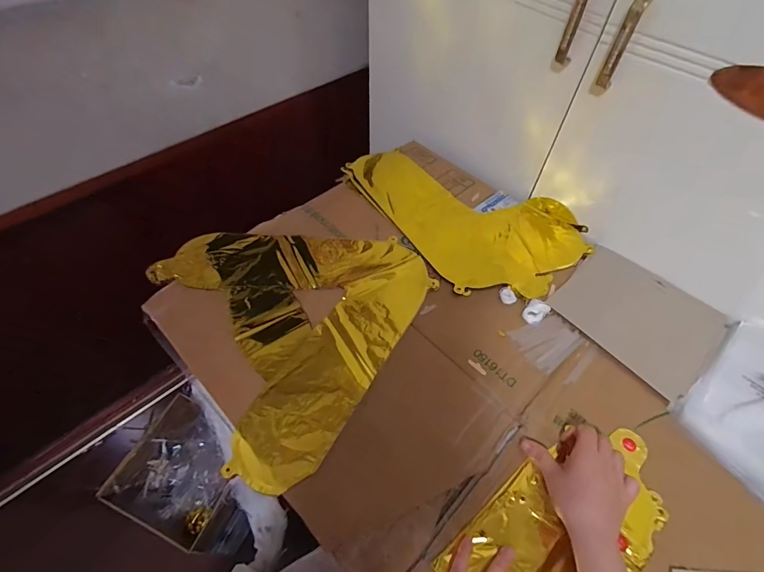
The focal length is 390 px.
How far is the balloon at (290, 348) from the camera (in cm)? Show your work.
Endpoints: (149, 279), (437, 281)
Real size ~ 40.2 cm
Size in the image = sqrt((437 - 149)**2 + (281 - 279)**2) = 288 px
Depth = focal length * real size / size in the image = 390 * 40.2 / 288 = 54.4 cm
